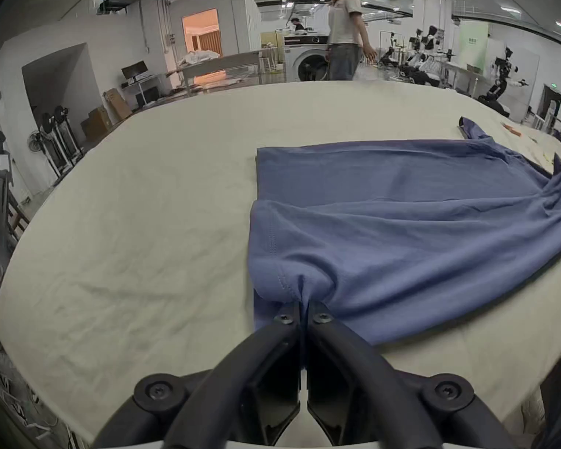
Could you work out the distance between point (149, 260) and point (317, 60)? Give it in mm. about 2207 millimetres
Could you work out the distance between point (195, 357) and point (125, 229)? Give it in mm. about 221 millimetres
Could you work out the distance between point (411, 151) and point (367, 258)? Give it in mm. about 261 millimetres
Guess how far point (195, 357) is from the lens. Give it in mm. about 149 millimetres
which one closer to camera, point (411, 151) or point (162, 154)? point (411, 151)
